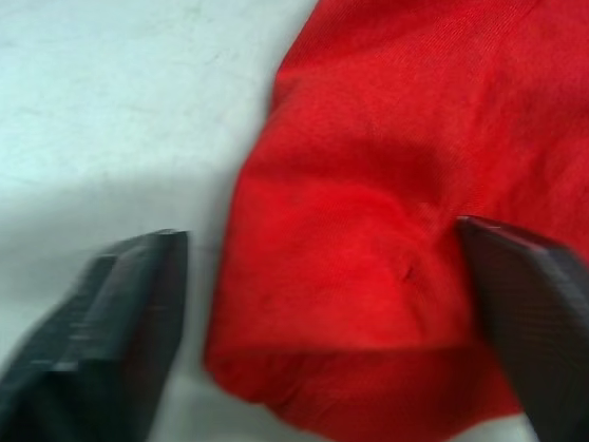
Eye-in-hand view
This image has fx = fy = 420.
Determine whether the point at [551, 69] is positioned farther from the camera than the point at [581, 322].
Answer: yes
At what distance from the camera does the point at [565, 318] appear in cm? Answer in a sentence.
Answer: The camera is 6.5 cm from the point at [565, 318].
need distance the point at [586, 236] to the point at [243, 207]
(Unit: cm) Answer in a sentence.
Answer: That's roughly 7.9 cm.
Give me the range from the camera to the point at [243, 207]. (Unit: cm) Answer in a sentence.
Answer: That's 9.1 cm.
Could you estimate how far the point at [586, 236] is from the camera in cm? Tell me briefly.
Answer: Around 9.7 cm.
